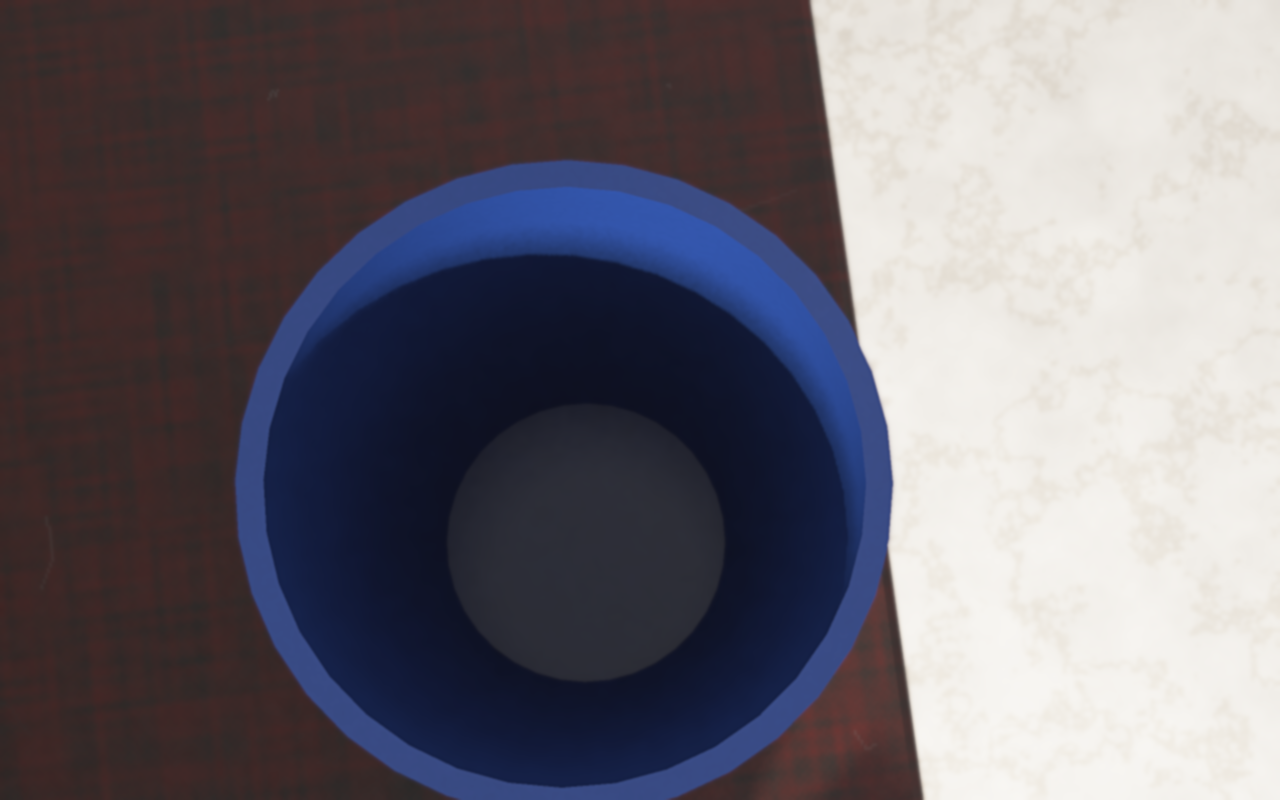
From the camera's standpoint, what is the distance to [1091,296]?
4.176ft

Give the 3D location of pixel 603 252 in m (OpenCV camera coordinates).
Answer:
(-0.004, -0.018, 0.246)

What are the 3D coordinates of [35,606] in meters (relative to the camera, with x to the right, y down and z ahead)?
(-0.096, 0.033, 0.323)

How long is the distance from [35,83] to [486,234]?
0.133 meters

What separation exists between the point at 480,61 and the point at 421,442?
0.256 ft

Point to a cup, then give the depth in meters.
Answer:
(564,486), 0.322 meters

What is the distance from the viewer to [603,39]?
336 mm

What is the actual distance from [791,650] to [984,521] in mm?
1043

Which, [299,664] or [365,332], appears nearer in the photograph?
[299,664]

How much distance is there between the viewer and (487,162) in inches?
13.12

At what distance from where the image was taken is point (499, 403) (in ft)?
1.008

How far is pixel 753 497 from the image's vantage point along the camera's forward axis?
292 mm

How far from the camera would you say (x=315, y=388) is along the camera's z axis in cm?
23.3

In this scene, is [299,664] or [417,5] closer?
[299,664]

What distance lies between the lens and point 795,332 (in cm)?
23.2

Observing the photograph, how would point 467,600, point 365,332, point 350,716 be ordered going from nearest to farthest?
point 350,716
point 365,332
point 467,600

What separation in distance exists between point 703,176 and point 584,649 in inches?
3.12

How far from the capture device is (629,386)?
30.8 centimetres
